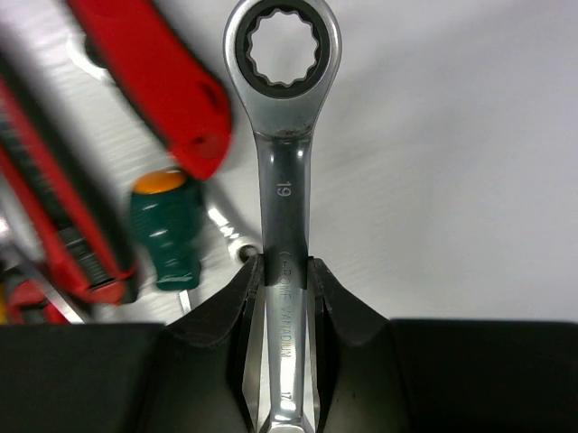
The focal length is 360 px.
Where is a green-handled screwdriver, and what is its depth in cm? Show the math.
Position in the image: (164, 239)
Opposite edges: (131, 228), (201, 231)
Apparent size = √((201 - 131)² + (231 - 228)²) = 70 px
Physical size ≈ 3.1 cm
Distance = focal length · physical size / apparent size = 360 · 3.1 / 70 = 15.9 cm
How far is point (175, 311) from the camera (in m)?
0.208
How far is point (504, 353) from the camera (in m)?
0.031
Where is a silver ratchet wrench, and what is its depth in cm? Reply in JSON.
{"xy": [287, 180], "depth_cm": 12.3}
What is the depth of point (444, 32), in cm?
16.4
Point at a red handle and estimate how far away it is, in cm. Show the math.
Position in the image: (153, 86)
Opposite edges: (128, 96), (188, 50)
Apparent size = √((188 - 128)² + (96 - 50)²) = 76 px
Physical size ≈ 3.1 cm
Distance = focal length · physical size / apparent size = 360 · 3.1 / 76 = 14.7 cm
